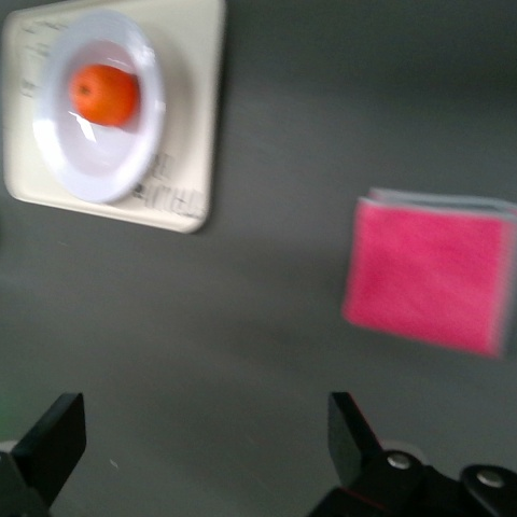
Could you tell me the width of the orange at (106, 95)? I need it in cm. ~8.1 cm
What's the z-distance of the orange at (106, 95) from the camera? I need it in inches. ~18.3 in
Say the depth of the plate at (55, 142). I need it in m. ~0.587 m
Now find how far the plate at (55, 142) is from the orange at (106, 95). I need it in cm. ~16.3 cm
